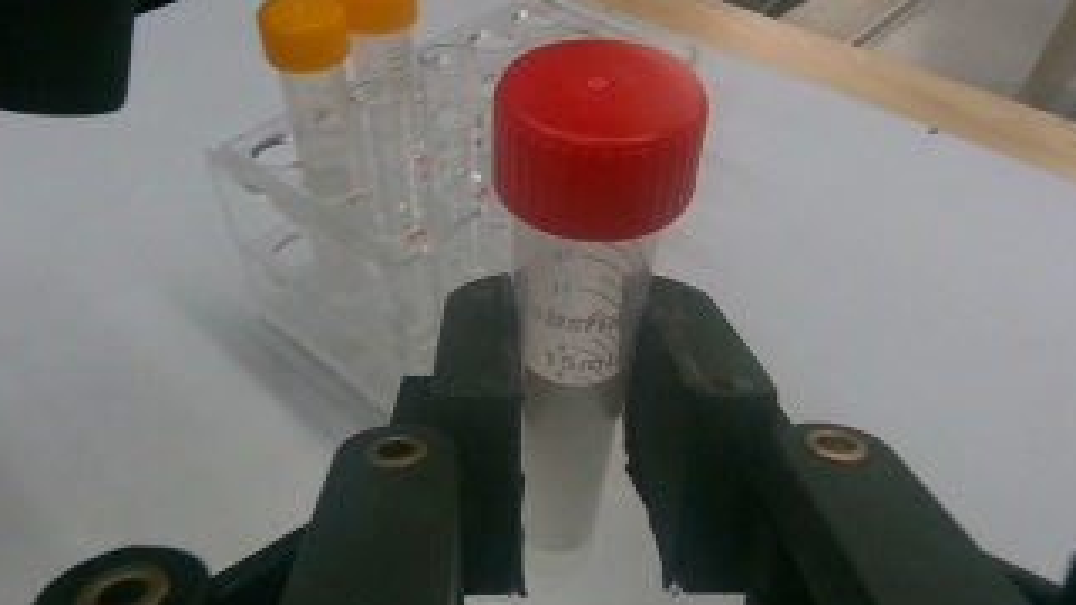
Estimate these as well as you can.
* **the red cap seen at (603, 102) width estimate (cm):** 1.7
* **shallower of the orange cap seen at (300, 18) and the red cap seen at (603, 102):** red cap
